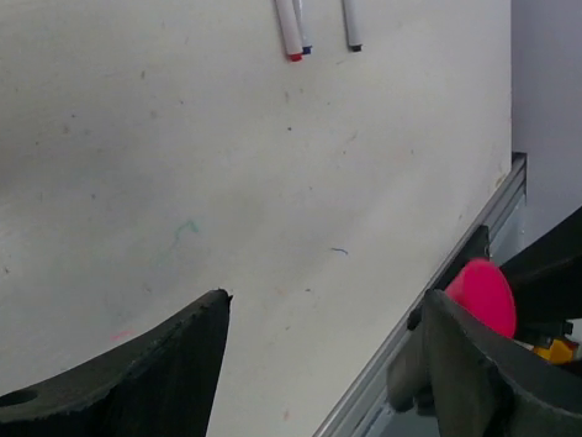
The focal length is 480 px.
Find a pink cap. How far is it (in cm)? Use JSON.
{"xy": [479, 288], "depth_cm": 14.0}
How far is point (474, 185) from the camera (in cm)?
62.8
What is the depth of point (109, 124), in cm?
21.4
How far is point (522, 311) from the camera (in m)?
0.173
